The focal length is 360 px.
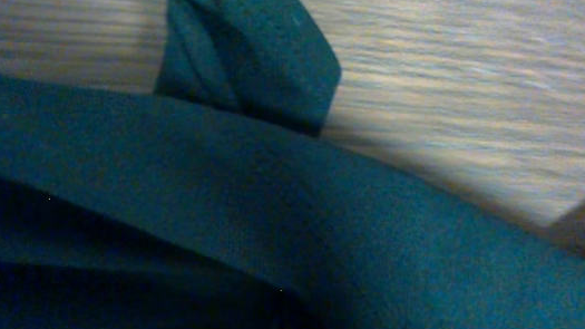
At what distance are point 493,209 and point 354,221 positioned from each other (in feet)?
0.140

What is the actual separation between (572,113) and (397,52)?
5.6 cm

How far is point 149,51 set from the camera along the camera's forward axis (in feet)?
0.318

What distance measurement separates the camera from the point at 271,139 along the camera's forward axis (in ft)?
0.319

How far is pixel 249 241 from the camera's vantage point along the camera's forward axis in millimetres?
99

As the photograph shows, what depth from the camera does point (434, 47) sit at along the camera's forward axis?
0.348 feet

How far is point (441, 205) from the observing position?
0.102 meters

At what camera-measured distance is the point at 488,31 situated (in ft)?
0.354

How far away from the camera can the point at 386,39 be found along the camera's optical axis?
104 mm

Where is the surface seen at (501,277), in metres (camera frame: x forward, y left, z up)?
(0.104, -0.060, -0.032)

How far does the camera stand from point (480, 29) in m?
0.108

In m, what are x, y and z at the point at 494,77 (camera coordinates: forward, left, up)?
(0.108, -0.059, 0.025)

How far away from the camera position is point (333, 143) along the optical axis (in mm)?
102

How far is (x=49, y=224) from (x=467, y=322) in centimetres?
12.1

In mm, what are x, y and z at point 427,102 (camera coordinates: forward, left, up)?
(105, -39, 18)

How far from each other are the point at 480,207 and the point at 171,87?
0.094 meters

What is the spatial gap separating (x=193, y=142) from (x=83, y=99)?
0.032 metres

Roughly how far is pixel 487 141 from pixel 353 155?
1.63 inches
